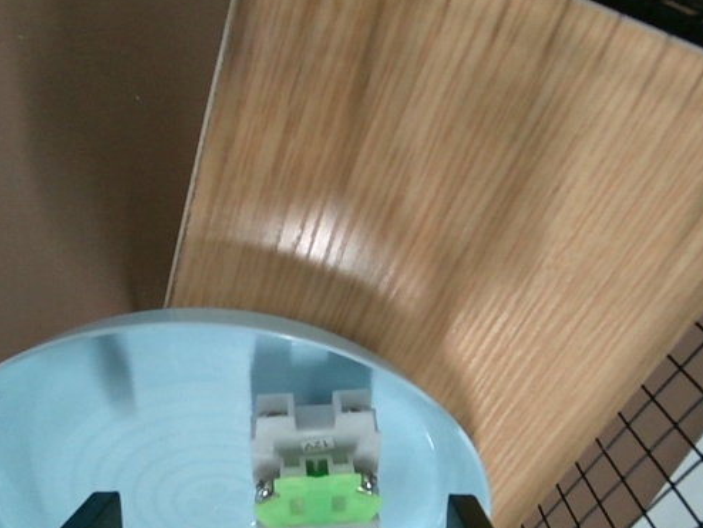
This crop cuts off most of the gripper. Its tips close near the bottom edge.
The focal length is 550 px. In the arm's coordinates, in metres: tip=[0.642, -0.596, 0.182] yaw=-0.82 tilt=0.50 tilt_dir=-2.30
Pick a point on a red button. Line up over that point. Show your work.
Red button: pixel (316, 504)
Spot straight below the gripper: (284, 524)
Error right in the picture ~ 0.010 m
Error up in the picture ~ 0.012 m
Picture right, in the arm's axes = (cos(yaw), sin(yaw)) = (cos(-0.82), sin(-0.82)) = (0.682, -0.731)
Picture up, in the arm's axes = (-sin(yaw), cos(yaw)) = (0.731, 0.682)
Move = error right * picture right + error up * picture up = 0.010 * (0.682, -0.731) + 0.012 * (0.731, 0.682) = (0.016, 0.001) m
Goal = tip + move = (0.642, -0.596) + (0.016, 0.001) = (0.658, -0.595) m
Distance to move = sqrt(0.016**2 + 0.001**2) = 0.016 m
Lined up before moving (within 0.02 m)? 0.016 < 0.02, so yes
